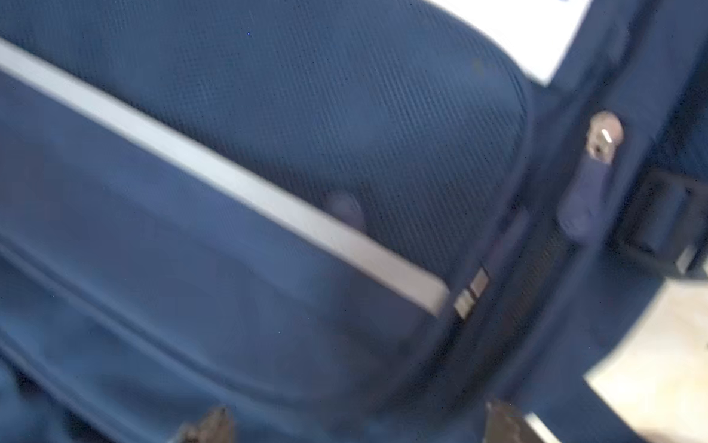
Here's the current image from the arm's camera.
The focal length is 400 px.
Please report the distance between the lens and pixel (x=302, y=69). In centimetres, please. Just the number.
15.3
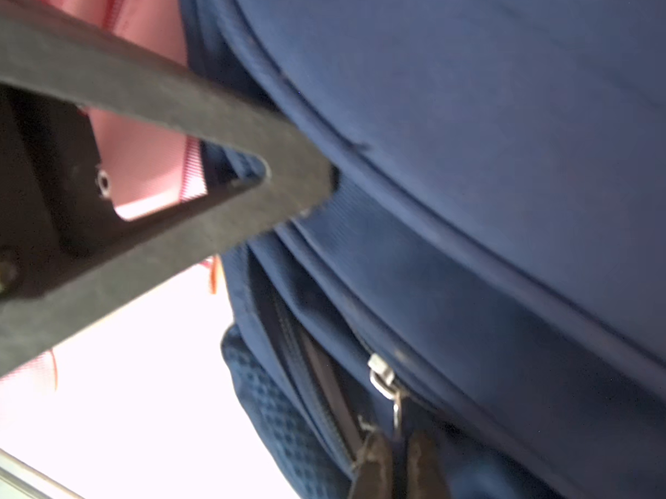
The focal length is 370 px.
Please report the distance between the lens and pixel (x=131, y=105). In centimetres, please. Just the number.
7.6
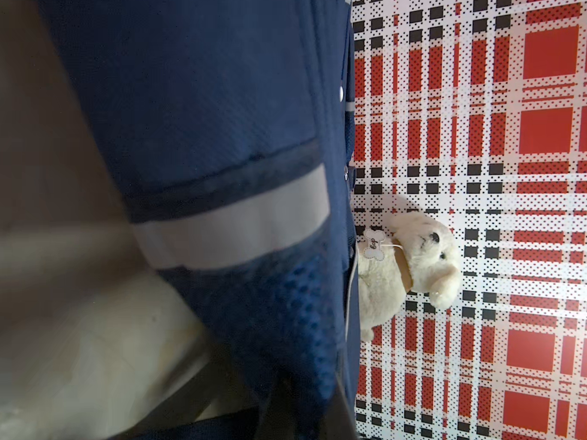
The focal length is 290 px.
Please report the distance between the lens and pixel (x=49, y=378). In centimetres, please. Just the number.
9.4
